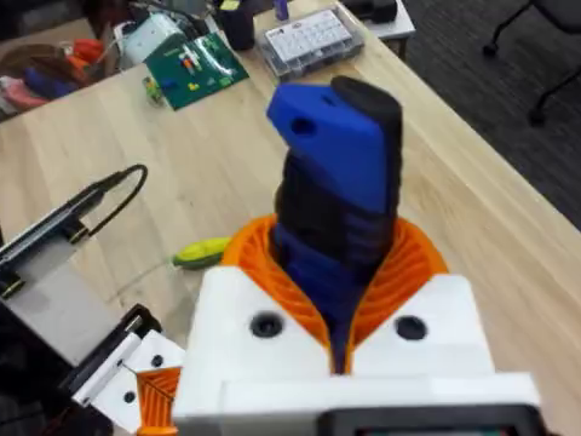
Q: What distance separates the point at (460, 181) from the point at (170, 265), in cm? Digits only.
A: 48.3
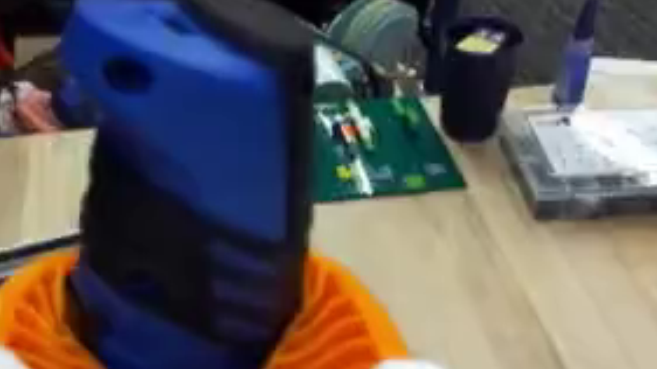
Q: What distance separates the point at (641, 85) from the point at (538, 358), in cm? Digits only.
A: 42.9
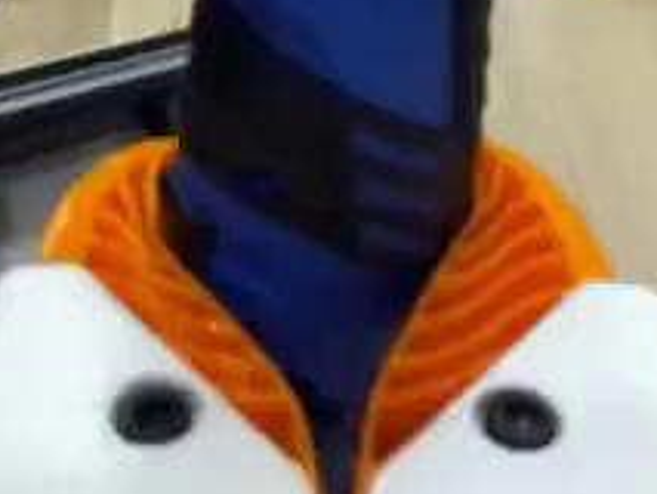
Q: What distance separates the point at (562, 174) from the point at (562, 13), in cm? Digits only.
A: 14.2
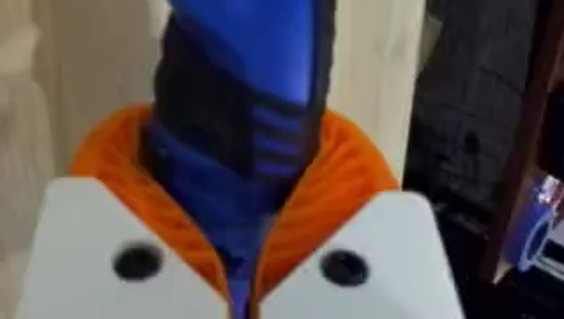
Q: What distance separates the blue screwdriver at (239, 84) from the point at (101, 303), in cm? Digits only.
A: 5.9
